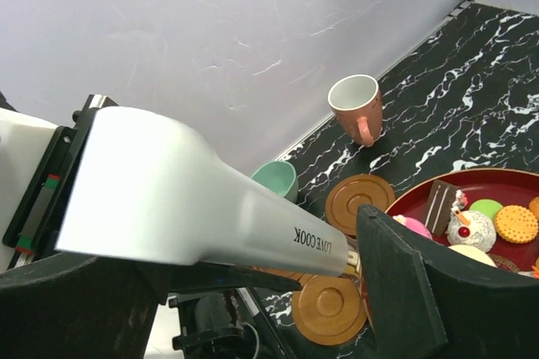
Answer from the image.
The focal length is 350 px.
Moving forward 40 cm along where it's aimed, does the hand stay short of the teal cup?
no
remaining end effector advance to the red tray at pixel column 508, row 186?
19.7 cm
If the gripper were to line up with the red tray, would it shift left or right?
right
